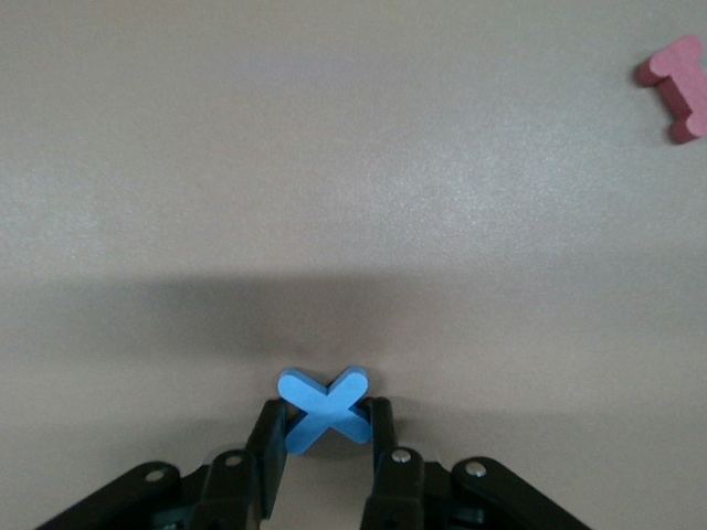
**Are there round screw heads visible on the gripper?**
Yes, there are.

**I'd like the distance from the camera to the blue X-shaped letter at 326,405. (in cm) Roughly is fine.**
about 15 centimetres

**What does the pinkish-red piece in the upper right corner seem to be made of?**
It looks like it's made of soft, matte foam.

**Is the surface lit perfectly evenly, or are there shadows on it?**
The lighting is uneven, with a soft dark shadow band across the surface and a faint sheen above it.

